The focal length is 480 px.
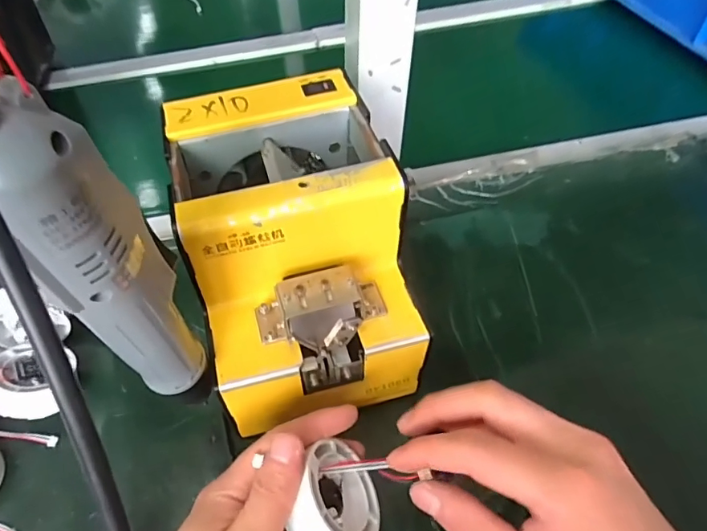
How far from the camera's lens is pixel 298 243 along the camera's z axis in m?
0.268

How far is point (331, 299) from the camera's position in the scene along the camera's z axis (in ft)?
0.865

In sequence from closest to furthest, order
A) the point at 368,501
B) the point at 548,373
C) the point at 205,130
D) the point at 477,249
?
1. the point at 368,501
2. the point at 205,130
3. the point at 548,373
4. the point at 477,249

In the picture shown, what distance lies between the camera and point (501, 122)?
1.075 meters

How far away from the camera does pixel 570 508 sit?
199mm

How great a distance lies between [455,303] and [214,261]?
0.200 metres

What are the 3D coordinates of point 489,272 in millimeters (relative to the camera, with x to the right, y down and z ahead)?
(108, 6, 404)

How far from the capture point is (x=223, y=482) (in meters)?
0.229

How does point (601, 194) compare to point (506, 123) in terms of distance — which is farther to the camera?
point (506, 123)

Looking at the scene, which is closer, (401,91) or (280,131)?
(280,131)

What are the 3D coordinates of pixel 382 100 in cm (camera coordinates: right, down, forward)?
(2.0, -12.6, 37.7)

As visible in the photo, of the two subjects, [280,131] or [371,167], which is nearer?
[371,167]

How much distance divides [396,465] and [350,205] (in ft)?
0.439

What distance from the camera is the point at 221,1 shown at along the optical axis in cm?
99.2

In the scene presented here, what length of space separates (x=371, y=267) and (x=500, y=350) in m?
0.127

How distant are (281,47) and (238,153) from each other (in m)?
0.453

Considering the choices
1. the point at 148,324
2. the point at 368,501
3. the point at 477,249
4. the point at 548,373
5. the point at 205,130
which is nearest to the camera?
the point at 148,324

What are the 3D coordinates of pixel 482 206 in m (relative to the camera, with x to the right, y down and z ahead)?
(0.115, -0.053, 0.454)

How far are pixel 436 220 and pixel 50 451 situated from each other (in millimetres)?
353

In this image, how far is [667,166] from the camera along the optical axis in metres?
0.487

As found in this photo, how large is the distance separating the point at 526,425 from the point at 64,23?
111.0 centimetres

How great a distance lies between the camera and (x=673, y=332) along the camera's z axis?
0.370m

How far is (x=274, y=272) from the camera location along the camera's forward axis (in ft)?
0.915
